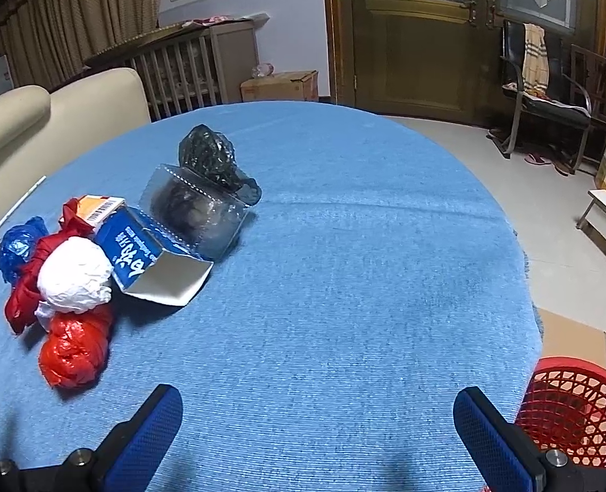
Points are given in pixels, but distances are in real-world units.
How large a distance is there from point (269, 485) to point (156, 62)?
235.2 cm

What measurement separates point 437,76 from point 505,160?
88.1cm

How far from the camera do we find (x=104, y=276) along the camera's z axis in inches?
7.41

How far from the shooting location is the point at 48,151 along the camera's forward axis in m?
0.59

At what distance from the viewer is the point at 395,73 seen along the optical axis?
2207 mm

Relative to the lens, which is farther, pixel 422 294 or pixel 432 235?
pixel 432 235

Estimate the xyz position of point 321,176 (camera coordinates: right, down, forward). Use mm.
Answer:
(20, -78, 359)

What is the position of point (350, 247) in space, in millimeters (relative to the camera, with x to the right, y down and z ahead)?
(38, 1, 262)

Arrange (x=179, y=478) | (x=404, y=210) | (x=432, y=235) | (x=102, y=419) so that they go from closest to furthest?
(x=179, y=478), (x=102, y=419), (x=432, y=235), (x=404, y=210)

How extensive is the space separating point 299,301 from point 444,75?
8.408 ft

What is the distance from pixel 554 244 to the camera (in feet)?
3.76

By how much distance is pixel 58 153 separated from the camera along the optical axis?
0.62 metres

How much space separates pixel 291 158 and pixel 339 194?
0.11 metres

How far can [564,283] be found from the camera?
3.199ft

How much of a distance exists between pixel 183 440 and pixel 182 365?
51 millimetres

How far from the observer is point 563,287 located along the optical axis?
960 mm

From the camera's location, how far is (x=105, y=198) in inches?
11.54

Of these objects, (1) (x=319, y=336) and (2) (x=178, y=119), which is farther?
(2) (x=178, y=119)

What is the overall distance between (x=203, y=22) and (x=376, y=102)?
1441mm

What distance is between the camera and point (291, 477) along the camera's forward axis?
133mm

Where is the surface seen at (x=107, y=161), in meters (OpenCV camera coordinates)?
(-0.375, -0.176, 0.537)

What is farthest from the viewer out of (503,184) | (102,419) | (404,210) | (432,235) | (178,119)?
(503,184)

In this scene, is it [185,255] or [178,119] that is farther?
[178,119]
